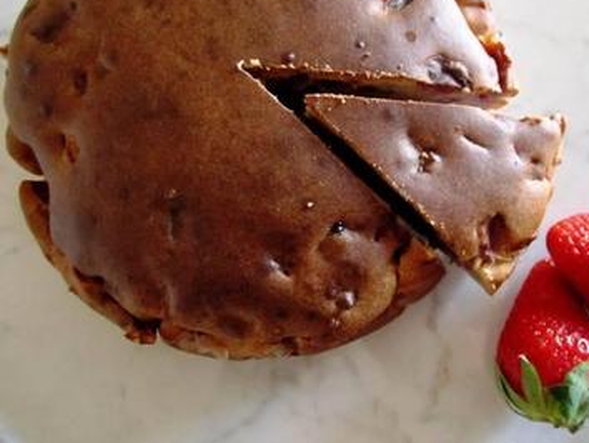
Physically, the triangular cake wedge is about 8 centimetres in length.
The green strawberry stem at (559, 397) is at a depth of 48 centimetres.
The distance between the camera and the triangular cake wedge comes out to 48 centimetres.
The distance between the camera and the red strawberry at (553, 353) comes out to 49 centimetres.
